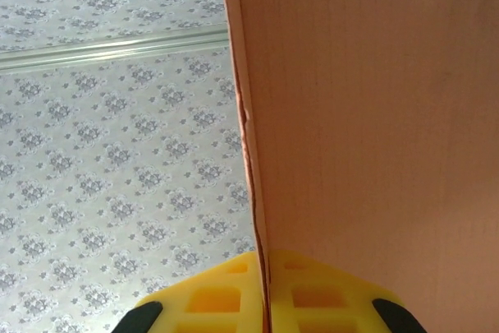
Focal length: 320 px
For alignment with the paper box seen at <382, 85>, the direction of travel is right.
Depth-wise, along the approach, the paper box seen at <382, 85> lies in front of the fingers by 0.018 m.
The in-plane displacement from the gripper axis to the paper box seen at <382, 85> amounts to 0.032 m to the right and 0.049 m up.
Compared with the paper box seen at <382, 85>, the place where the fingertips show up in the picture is lower.
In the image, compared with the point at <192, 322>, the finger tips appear higher.
